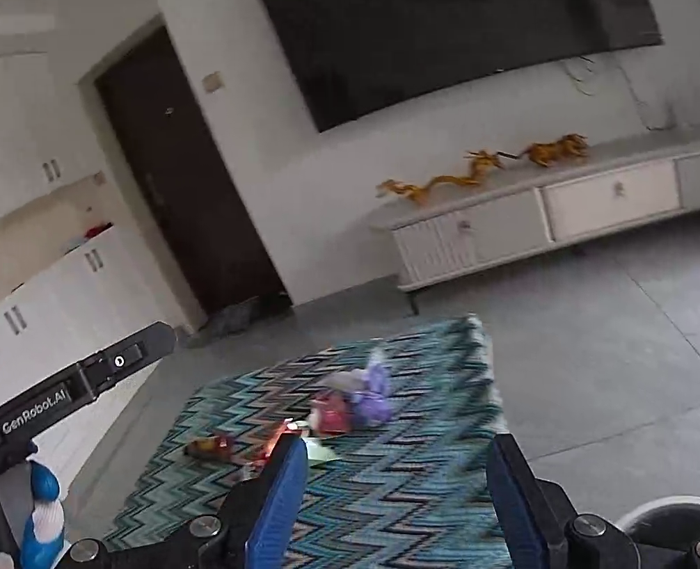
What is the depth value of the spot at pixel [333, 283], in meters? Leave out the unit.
2.074
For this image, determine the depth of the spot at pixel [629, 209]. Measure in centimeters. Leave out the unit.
139.2
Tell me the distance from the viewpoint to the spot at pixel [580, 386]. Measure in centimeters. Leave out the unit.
99.6
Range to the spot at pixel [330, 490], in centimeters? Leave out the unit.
43.5
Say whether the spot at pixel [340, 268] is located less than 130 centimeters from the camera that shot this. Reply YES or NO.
NO
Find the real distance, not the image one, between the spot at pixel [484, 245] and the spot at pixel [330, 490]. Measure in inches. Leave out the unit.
51.1
